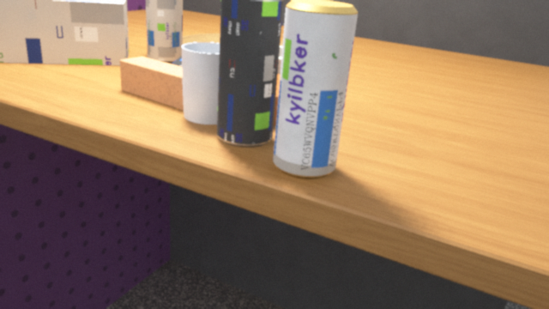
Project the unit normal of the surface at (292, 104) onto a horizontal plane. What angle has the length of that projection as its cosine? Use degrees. 0
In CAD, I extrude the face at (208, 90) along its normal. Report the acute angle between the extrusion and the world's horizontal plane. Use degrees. 2
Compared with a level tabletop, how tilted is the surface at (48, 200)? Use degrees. 90
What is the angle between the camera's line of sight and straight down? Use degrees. 67
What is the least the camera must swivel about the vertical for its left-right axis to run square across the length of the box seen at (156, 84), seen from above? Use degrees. 57
